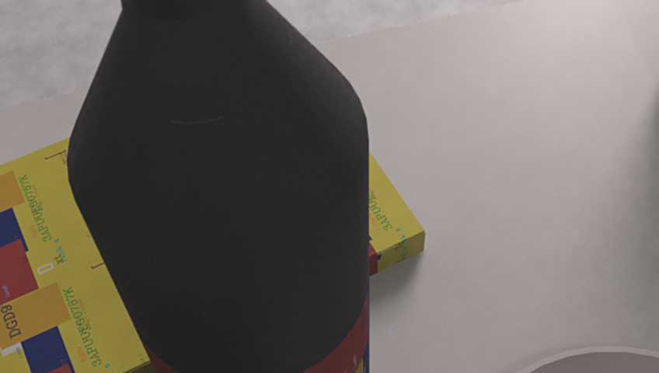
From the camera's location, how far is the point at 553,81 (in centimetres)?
57.8

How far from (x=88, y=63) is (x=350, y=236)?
4.553ft

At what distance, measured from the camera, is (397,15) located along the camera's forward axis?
1.61 m

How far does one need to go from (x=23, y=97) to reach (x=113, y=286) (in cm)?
114.0

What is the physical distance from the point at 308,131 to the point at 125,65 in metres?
0.05

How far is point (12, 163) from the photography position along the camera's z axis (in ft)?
1.74

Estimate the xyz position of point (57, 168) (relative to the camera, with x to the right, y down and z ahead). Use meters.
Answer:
(-0.158, -0.011, 0.528)

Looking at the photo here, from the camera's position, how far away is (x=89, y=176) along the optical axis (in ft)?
0.80

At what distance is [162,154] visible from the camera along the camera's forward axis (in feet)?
0.74

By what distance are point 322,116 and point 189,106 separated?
1.55 inches

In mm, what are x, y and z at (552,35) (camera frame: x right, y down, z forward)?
(148, -100, 602)

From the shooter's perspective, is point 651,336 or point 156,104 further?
point 651,336

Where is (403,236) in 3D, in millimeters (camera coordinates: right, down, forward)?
(40, 27, 493)

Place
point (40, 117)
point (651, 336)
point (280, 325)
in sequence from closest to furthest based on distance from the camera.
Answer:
point (280, 325) < point (651, 336) < point (40, 117)

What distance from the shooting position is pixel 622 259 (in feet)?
1.65

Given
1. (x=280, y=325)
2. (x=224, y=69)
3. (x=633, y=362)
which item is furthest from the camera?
(x=633, y=362)

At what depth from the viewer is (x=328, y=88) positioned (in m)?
0.25

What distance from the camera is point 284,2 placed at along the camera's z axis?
1.64 m

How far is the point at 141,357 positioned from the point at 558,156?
0.882 feet

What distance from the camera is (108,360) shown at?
0.46m

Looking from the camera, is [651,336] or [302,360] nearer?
[302,360]

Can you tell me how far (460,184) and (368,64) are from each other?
0.362ft
